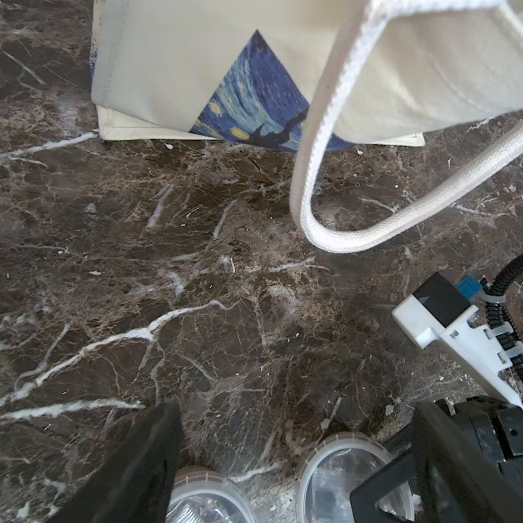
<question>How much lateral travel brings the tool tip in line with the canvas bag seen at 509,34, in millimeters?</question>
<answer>It comes to 56 millimeters right.</answer>
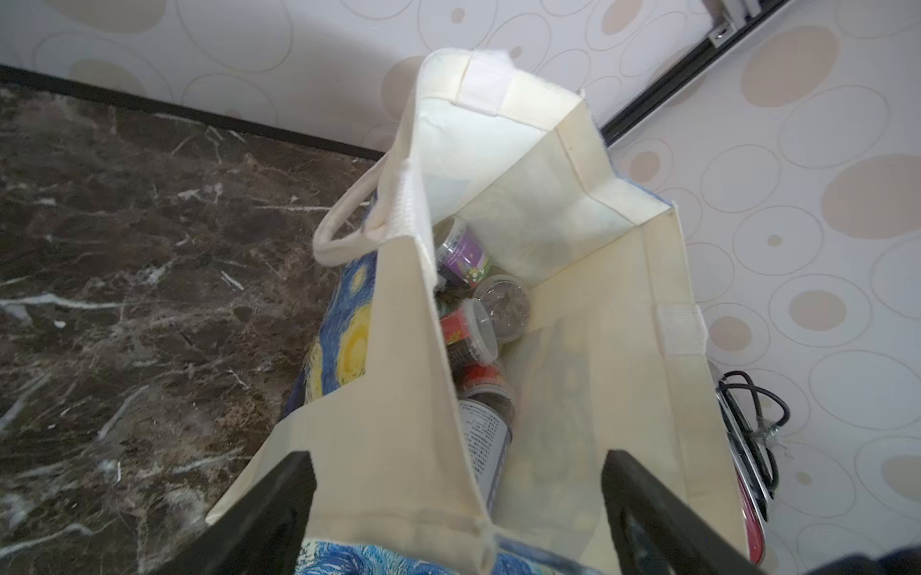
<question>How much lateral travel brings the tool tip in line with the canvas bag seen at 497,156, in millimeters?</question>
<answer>It comes to 35 millimeters right.</answer>
